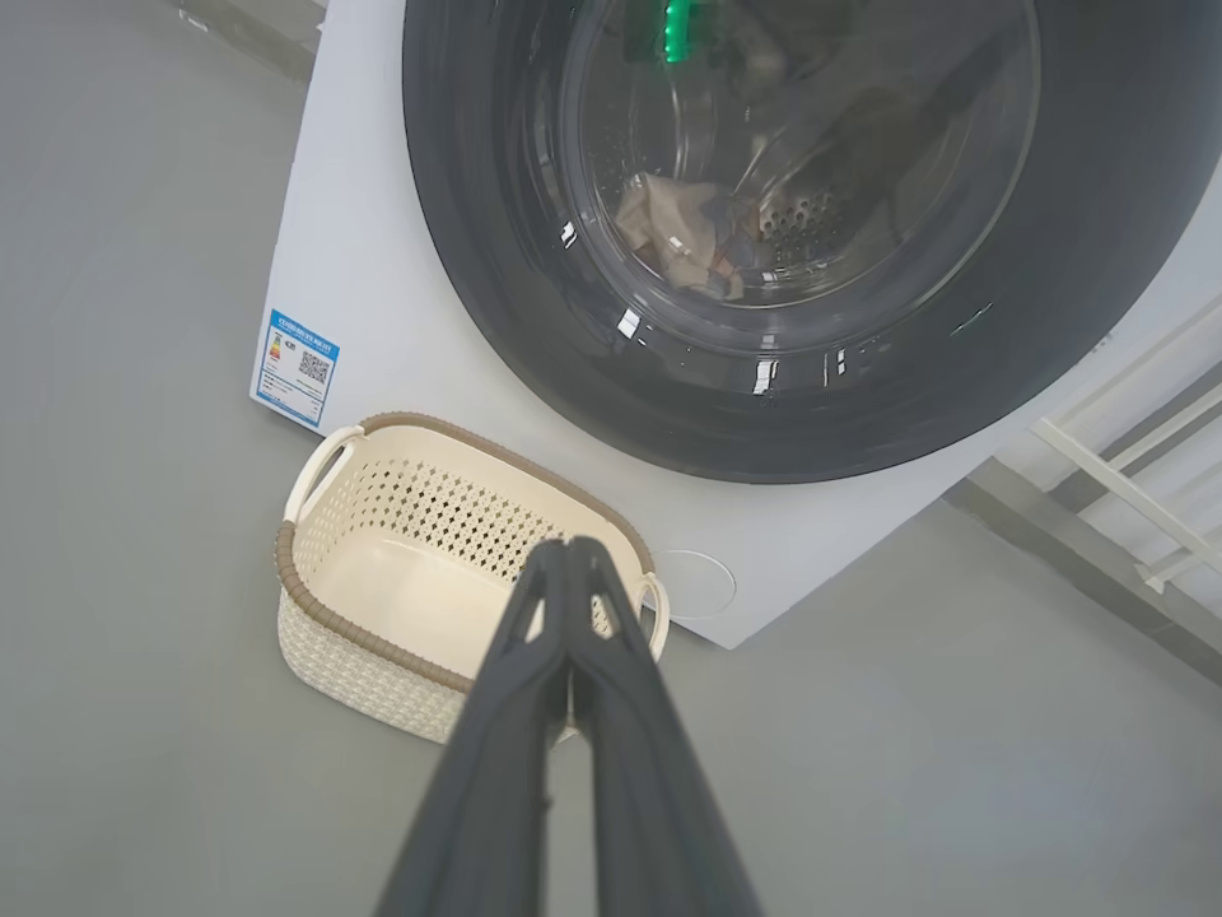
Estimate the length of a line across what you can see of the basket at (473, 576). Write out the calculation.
Physical span ≈ 23.2 cm
Edges: (398, 728), (531, 462)
Span in pixels = √((531 − 398)² + (728 − 462)²) = 297 px
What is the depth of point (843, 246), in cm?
45.0
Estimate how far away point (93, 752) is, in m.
0.370
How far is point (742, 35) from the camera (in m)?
0.403
